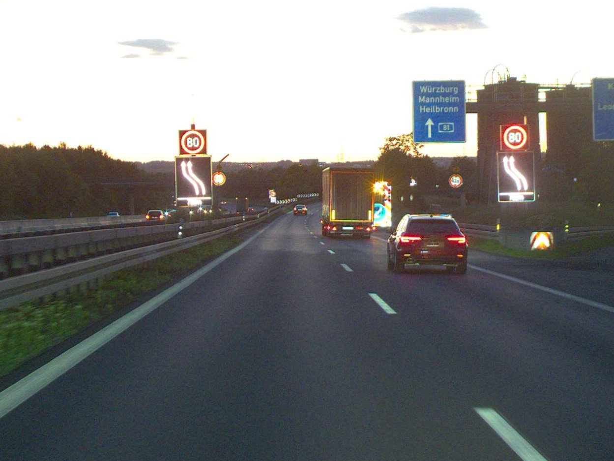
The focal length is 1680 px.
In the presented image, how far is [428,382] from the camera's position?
1483 centimetres

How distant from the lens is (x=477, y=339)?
19587mm

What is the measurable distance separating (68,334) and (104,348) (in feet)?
5.37

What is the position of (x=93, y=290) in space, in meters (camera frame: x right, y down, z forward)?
(-3.48, 0.96, 27.44)

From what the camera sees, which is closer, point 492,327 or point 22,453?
point 22,453

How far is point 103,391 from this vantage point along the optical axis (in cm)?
1412

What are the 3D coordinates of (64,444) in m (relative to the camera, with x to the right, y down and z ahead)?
(-1.55, 1.36, 10.76)

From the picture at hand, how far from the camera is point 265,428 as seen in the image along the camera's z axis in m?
11.7

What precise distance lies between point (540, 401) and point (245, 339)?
20.8ft

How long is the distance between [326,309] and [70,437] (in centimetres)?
1446

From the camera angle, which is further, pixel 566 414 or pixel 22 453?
pixel 566 414

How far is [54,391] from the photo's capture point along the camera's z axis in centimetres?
1401

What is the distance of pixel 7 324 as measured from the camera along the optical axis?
18.6 metres

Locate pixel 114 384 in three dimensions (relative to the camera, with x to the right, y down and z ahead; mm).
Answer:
(-1652, 1315, 14474)

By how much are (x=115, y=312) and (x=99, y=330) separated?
3082 millimetres

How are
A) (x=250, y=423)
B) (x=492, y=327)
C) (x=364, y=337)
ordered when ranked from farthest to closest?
(x=492, y=327)
(x=364, y=337)
(x=250, y=423)

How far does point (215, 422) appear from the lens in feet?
39.3

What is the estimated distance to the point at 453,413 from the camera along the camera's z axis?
41.0ft

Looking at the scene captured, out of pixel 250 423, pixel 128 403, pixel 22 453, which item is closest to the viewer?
pixel 22 453

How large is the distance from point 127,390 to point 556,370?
4461 millimetres

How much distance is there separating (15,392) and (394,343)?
6.34 m

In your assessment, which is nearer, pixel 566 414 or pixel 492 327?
pixel 566 414

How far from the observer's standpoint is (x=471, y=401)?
13293 mm
